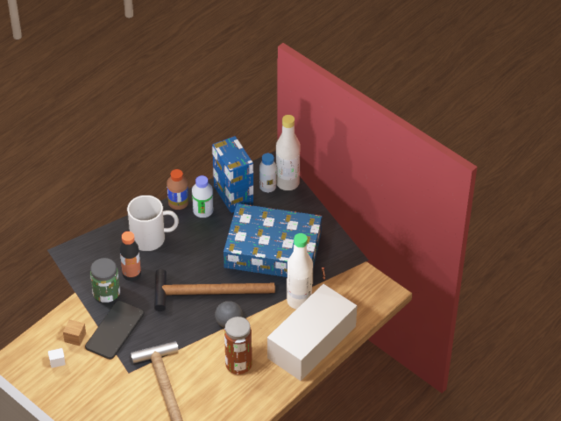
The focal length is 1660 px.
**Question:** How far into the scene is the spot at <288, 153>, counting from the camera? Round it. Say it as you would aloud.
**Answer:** Fourteen feet.

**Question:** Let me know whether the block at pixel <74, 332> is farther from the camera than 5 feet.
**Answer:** Yes.

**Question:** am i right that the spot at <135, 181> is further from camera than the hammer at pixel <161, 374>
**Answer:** Yes.

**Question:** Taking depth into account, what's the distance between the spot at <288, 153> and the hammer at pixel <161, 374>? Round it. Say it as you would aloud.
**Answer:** Two feet.

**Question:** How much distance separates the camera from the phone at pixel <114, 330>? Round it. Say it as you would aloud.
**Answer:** Thirteen feet.

